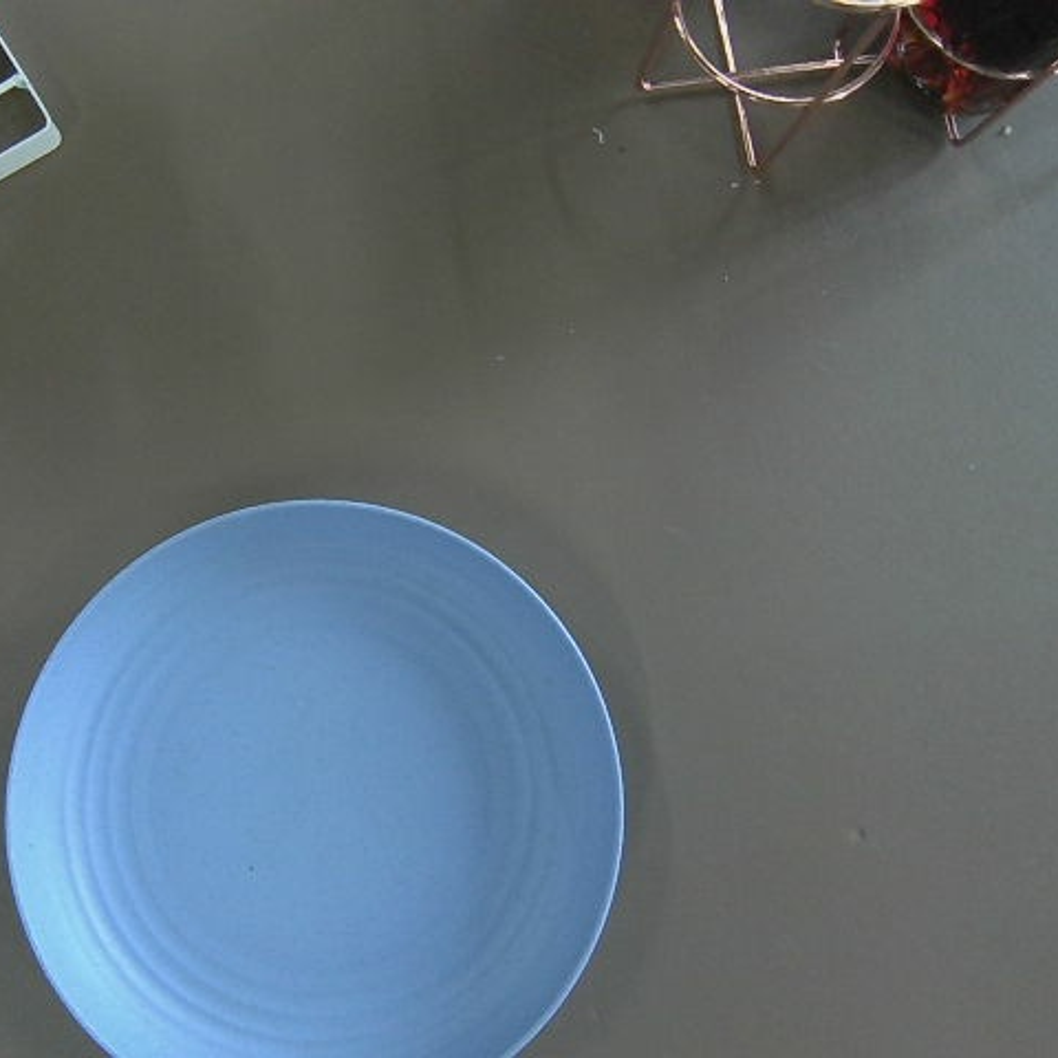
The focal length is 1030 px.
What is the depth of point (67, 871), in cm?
38.1
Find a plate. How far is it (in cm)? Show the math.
Pixel: (318, 794)
Edges: (9, 779), (620, 779)
Span in the image = 620 − 9 = 611 px
Physical span ≈ 22.5 cm
Depth = focal length × physical span ÷ span in the image = 1030 × 22.5 ÷ 611 = 37.9 cm
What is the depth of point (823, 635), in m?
0.41
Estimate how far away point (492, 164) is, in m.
0.43
